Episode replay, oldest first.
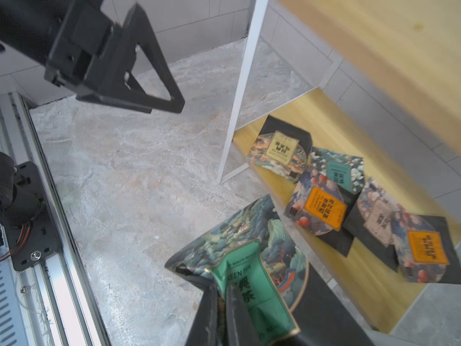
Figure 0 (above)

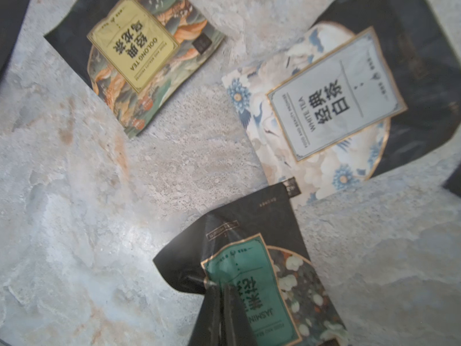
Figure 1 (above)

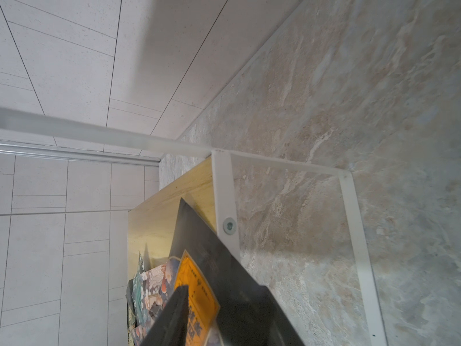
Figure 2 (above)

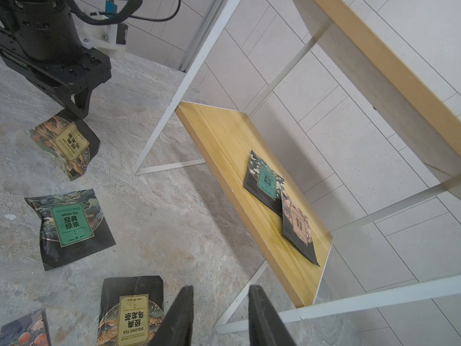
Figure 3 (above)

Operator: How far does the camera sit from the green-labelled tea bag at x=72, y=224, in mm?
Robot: 243
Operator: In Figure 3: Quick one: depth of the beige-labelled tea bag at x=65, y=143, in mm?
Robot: 260
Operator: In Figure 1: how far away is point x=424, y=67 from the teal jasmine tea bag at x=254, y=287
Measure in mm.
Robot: 134
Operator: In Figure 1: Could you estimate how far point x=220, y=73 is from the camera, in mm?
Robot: 116
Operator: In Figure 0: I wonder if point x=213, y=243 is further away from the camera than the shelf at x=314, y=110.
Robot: no
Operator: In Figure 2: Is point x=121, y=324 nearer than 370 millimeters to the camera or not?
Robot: no
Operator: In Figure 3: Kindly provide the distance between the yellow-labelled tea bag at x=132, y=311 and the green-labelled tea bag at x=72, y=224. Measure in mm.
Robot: 133
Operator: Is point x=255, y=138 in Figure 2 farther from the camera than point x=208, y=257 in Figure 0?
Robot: yes
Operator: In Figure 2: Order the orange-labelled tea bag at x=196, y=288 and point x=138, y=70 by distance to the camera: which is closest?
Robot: orange-labelled tea bag at x=196, y=288
